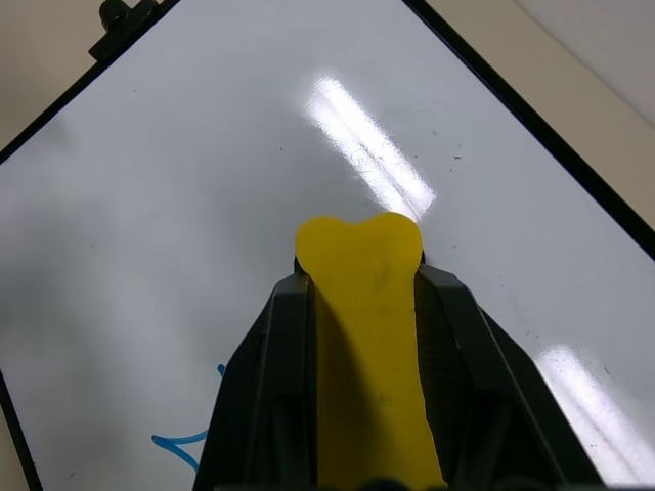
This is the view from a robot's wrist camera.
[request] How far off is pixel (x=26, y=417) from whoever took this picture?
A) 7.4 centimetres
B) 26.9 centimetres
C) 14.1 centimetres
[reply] C) 14.1 centimetres
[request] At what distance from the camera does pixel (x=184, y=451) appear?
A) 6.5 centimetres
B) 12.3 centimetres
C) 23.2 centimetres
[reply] B) 12.3 centimetres
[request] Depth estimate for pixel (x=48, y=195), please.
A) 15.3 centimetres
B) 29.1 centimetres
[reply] A) 15.3 centimetres
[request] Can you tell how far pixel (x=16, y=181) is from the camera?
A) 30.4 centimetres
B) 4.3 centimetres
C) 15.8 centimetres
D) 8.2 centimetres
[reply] C) 15.8 centimetres
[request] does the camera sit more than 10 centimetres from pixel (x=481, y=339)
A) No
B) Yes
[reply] A) No
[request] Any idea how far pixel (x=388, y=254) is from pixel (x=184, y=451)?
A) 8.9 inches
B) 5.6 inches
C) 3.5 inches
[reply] C) 3.5 inches
